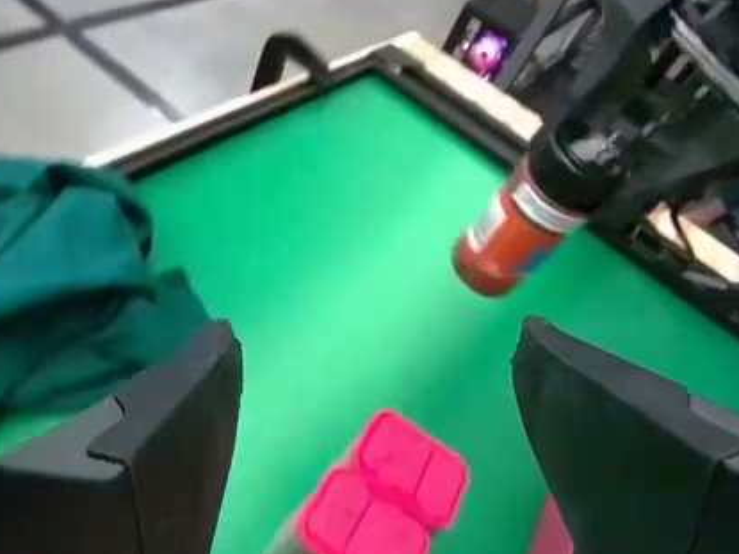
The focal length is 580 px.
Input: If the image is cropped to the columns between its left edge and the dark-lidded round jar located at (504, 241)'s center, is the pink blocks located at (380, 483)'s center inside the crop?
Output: Yes
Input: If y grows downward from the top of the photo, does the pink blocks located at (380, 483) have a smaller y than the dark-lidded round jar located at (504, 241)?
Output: No
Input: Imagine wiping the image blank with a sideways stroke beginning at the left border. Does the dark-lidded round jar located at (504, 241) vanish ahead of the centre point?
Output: No
